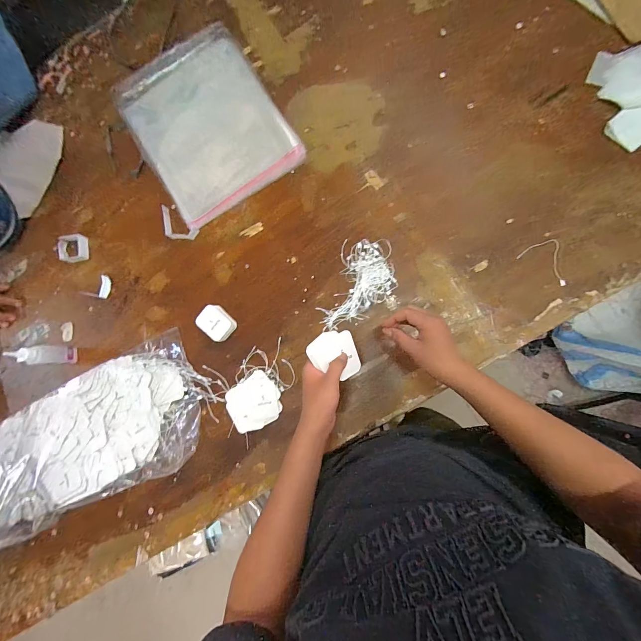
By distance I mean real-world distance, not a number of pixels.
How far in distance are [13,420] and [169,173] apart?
663mm

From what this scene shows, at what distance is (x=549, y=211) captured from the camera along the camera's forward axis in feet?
1.919

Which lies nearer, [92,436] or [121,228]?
[92,436]

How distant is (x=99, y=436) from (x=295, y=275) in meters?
0.516

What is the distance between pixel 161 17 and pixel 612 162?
104.0 cm

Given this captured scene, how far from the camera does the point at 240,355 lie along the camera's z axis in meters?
0.647

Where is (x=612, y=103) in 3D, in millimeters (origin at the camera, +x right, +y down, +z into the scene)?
(554, -412, 585)

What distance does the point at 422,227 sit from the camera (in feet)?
2.036

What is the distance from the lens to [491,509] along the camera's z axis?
0.845 feet

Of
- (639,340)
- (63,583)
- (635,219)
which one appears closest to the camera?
(635,219)

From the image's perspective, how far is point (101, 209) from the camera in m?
0.741

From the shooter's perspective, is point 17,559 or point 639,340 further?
point 639,340

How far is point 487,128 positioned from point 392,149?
0.191m

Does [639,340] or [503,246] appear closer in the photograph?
[503,246]

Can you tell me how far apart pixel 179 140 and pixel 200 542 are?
1401 mm

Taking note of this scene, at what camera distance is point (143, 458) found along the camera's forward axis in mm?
630

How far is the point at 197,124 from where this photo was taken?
702 mm

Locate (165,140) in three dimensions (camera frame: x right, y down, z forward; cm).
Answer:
(-35.3, -41.2, 70.5)

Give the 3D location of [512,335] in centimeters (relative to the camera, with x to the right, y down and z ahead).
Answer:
(35.4, 2.8, 56.9)

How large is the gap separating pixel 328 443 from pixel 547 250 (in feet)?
1.804

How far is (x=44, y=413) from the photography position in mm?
663

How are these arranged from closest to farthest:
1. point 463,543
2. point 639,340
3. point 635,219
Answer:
1. point 463,543
2. point 635,219
3. point 639,340

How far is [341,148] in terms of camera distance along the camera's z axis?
67.0 centimetres
